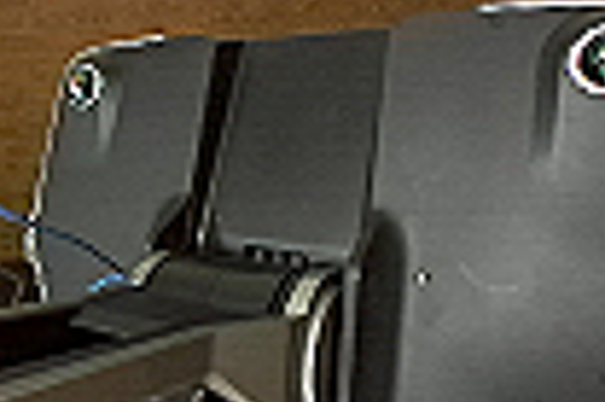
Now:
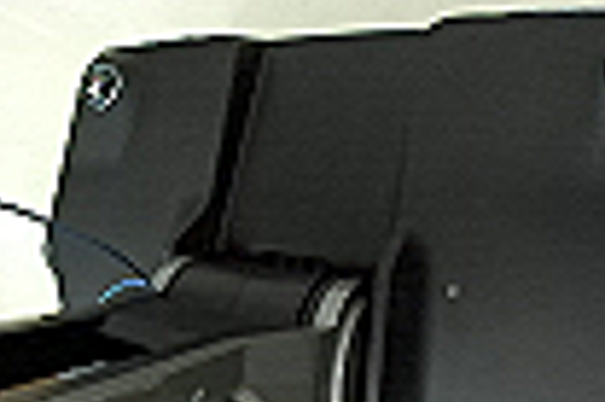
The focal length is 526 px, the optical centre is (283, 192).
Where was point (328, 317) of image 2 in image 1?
[299, 306]
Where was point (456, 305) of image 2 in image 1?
[426, 293]
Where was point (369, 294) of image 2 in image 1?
[340, 283]
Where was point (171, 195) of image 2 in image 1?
[151, 193]
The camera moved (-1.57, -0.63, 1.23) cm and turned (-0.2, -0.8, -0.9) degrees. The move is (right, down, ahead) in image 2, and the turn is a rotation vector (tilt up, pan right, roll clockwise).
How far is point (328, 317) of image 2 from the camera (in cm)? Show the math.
Match in image 1: (299, 306)
Lens distortion: small
With the camera's turn undone = (299, 306) rotated by (0.2, 0.8, 0.9) degrees = (305, 304)
Parallax in x = 305 − 328 = -23 px
Pixels from centre = 305 − 283 = 22 px
Depth = (focal length × move right − pixels from centre × move ahead) / parallax = (526 × (-1.57) − 22 × 1.23) / (-23) = (-825.82 − 27.06) / (-23) = -852.88 / (-23) = 37.1 cm
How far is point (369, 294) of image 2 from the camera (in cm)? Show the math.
Match in image 1: (340, 283)
Lens distortion: small
With the camera's turn undone = (340, 283) rotated by (0.2, 0.8, 0.9) degrees = (346, 282)
Parallax in x = 346 − 369 = -23 px
Pixels from centre = 346 − 283 = 63 px
Depth = (focal length × move right − pixels from centre × move ahead) / parallax = (526 × (-1.57) − 63 × 1.23) / (-23) = (-825.82 − 77.49) / (-23) = -903.31 / (-23) = 39.3 cm
